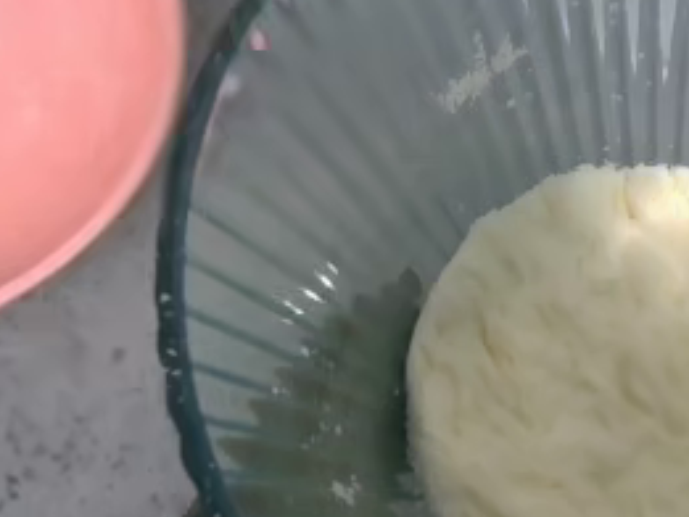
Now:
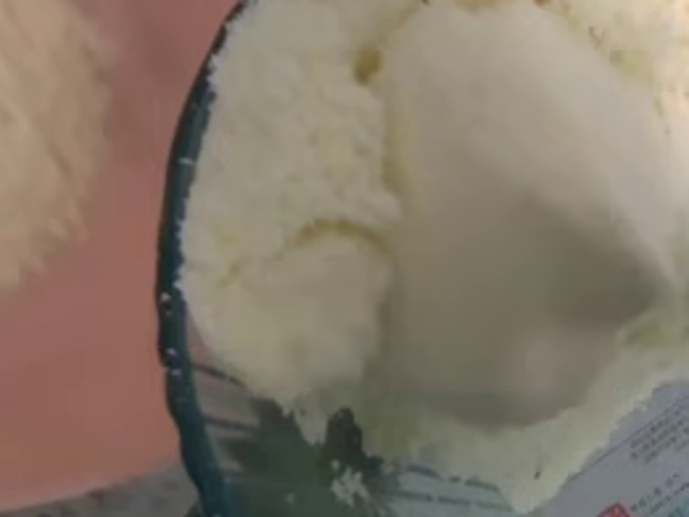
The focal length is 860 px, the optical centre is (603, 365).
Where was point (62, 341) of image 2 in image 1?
out of view
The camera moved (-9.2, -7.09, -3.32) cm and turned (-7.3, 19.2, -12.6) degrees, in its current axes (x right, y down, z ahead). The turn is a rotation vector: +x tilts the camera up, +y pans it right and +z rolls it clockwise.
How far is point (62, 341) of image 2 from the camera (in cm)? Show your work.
In image 1: out of view, so can't triangulate
Estimated depth ≈ 15.8 cm
